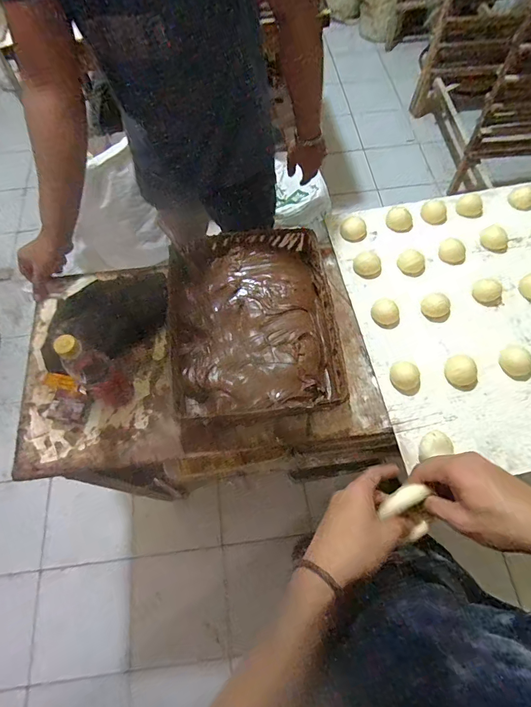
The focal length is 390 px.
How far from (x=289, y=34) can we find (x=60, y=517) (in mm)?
1606

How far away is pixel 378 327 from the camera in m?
0.719

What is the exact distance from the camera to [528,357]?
673 mm

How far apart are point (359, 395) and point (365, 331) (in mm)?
124

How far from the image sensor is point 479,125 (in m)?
1.740

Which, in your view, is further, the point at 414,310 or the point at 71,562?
the point at 71,562

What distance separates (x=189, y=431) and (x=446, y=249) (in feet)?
2.034

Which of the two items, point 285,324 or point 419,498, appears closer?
point 419,498

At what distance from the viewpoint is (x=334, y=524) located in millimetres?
370

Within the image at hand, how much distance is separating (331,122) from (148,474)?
2.311 m

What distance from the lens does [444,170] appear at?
2075 mm

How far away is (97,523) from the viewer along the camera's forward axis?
1.432 m

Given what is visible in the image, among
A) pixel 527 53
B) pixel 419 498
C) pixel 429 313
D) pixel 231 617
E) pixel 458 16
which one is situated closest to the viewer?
pixel 419 498

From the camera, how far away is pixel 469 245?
2.641 ft

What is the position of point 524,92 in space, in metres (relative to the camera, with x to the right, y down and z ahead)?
(1.079, -1.092, 1.609)

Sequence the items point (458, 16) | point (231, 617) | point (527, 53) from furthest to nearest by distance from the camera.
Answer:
point (458, 16)
point (527, 53)
point (231, 617)

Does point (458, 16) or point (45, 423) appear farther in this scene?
point (458, 16)

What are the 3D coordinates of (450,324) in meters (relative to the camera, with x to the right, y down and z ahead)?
(0.344, -0.053, 0.718)

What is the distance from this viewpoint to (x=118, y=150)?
1424 millimetres

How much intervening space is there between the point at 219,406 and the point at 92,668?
129.9 cm

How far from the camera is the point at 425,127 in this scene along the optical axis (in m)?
2.337

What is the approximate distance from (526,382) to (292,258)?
1.554 feet

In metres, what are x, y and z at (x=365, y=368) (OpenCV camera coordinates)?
(0.180, 0.028, 0.694)
